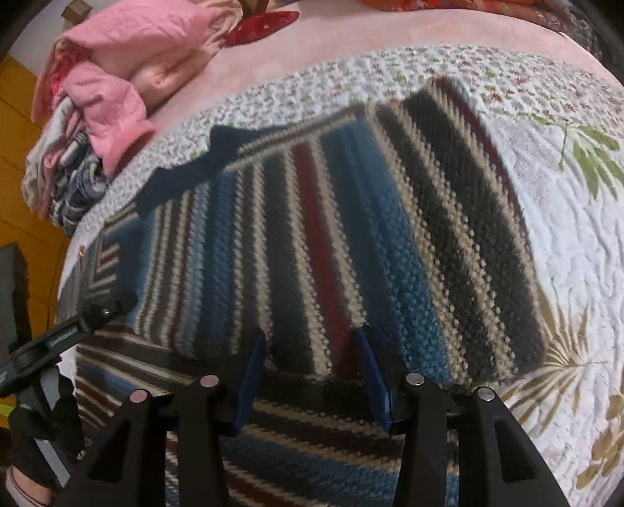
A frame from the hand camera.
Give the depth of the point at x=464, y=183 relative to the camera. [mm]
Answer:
97 millimetres
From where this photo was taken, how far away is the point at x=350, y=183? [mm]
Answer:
135 millimetres
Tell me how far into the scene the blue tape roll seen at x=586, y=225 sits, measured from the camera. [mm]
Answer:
I can't tell, because I don't see any blue tape roll.
